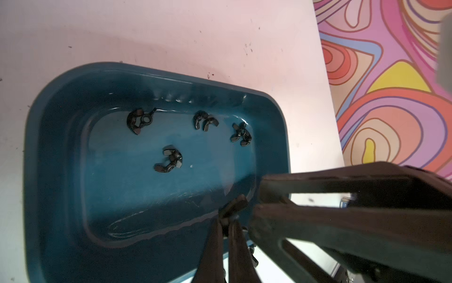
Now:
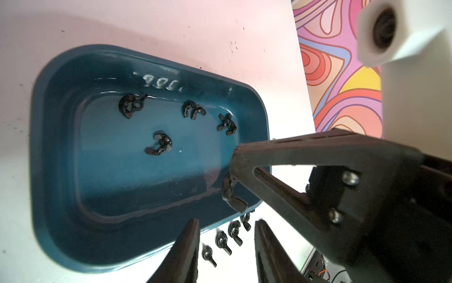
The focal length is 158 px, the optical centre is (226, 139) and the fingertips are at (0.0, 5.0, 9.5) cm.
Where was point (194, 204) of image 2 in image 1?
[206, 223]
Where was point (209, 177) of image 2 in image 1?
[221, 193]
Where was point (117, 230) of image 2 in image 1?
[125, 255]
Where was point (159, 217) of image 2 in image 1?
[169, 239]
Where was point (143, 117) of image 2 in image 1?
[152, 132]
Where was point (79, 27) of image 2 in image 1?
[85, 41]
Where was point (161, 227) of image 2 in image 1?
[172, 251]
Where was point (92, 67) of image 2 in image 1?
[97, 86]
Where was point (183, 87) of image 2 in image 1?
[194, 98]
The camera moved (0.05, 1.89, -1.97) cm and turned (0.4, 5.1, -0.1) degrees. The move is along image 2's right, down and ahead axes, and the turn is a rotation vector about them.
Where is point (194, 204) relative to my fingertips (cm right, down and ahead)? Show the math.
Match in image 1: (206, 223)
Lens distortion: small
Corrected for the turn = (206, 223) rotated by (-0.4, -5.1, 0.1) degrees = (191, 226)
Disparity in y = 226 − 204 = 22 px
Pixels from centre = 226 − 139 = 87 px
Depth = (focal length × move down − pixels from centre × move ahead) ÷ disparity = (158 × 1.89 − 87 × (-1.97)) ÷ 22 = (298.62 − (-171.39)) ÷ 22 = 470.01 ÷ 22 = 21.4 cm
Right of the camera ≈ -4.3 cm
Down from the camera ≈ 8.3 cm
From the fingertips = (right, down, depth) − fingertips = (-4.3, 8.3, 21.4) − (0.0, 5.0, 9.5) = (-4.3, 3.3, 11.9) cm
Would closing now pinch that exact spot? no
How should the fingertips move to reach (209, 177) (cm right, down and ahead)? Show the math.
Match in image 1: (221, 193)
Lens distortion: small, but non-square pixels can throw off triangulation
Depth ≈ 24.9 cm
Right of the camera ≈ -2.7 cm
Down from the camera ≈ 5.6 cm
From the fingertips = (right, down, depth) − fingertips = (-2.7, 5.6, 24.9) − (0.0, 5.0, 9.5) = (-2.7, 0.6, 15.4) cm
Would closing now pinch that exact spot? no
